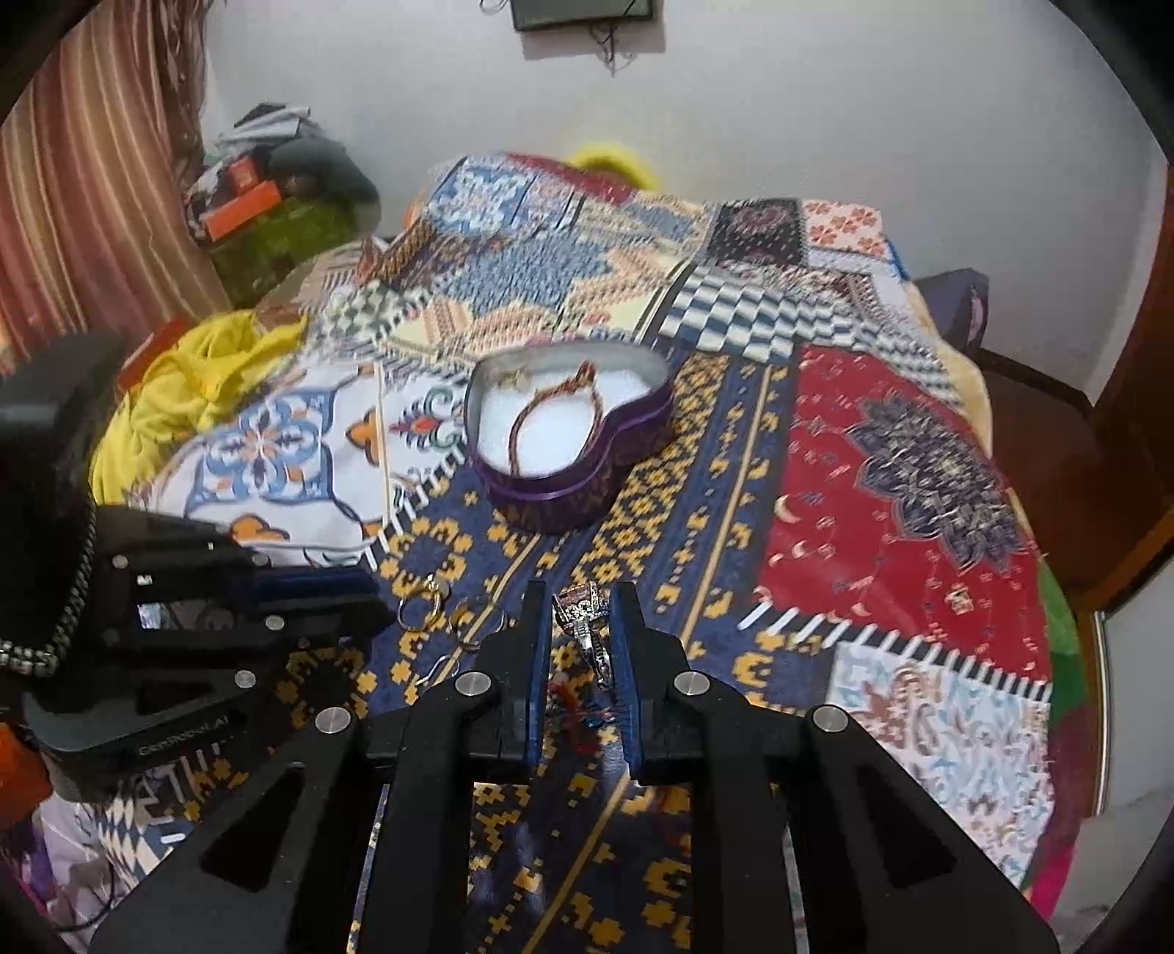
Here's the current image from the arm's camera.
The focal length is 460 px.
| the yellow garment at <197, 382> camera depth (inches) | 18.4 |
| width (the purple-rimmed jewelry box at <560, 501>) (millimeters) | 91 |
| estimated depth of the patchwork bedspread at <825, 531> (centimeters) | 15.8 |
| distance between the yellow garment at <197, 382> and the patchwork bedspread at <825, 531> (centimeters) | 72.2 |
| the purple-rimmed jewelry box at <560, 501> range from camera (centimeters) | 17.4 |
